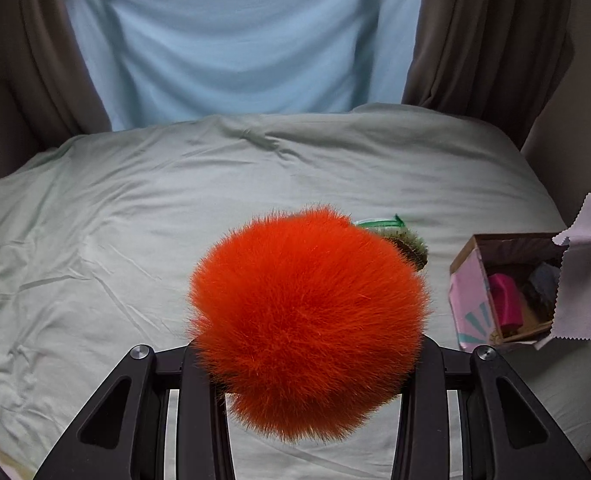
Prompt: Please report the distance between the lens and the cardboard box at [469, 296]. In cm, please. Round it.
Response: 33 centimetres.

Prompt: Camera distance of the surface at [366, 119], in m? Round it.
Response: The surface at [366, 119] sits about 0.59 metres away.

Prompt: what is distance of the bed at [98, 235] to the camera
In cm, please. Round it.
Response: 46 centimetres or so.

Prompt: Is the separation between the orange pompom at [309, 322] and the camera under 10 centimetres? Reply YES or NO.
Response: YES.

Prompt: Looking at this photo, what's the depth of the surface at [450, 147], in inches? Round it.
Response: Estimated at 23 inches.

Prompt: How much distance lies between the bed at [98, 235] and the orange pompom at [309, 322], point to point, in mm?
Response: I get 592 millimetres.

